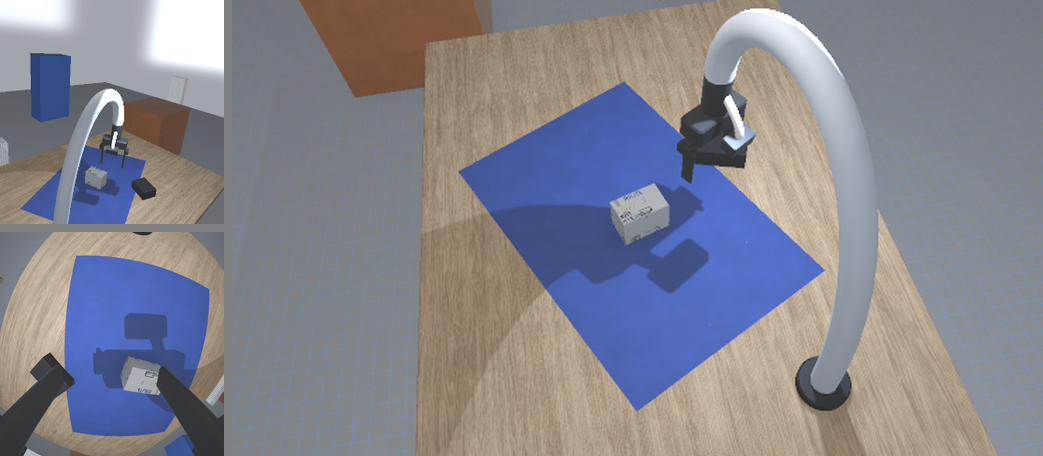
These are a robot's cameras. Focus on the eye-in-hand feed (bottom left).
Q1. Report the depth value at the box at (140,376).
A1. 232 millimeters.

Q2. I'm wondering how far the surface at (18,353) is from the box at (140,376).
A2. 381 millimeters.

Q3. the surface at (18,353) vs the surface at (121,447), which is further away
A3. The surface at (121,447).

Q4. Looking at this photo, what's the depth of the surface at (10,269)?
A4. 755 millimeters.

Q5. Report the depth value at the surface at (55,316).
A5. 266 millimeters.

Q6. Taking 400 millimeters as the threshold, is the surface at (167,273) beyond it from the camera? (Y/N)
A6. N.

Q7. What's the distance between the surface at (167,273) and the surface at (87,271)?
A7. 221 millimeters.

